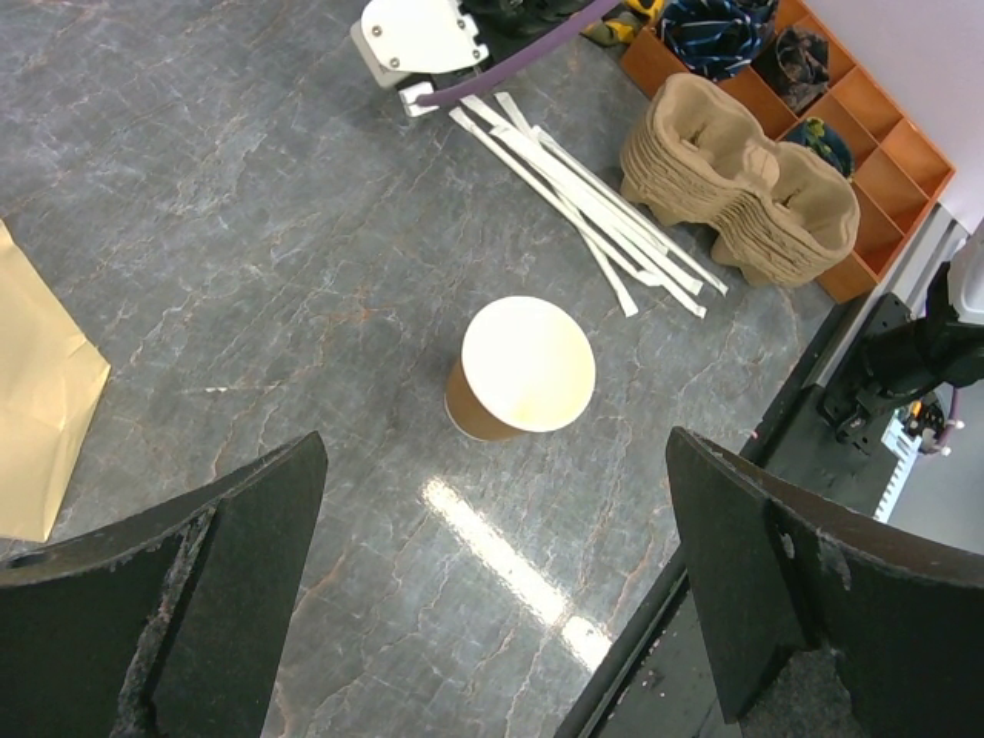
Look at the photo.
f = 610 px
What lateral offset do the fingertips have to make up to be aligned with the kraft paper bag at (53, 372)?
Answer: Close to 8.8 in to the left.
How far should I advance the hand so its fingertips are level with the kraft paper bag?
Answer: 4.3 in.
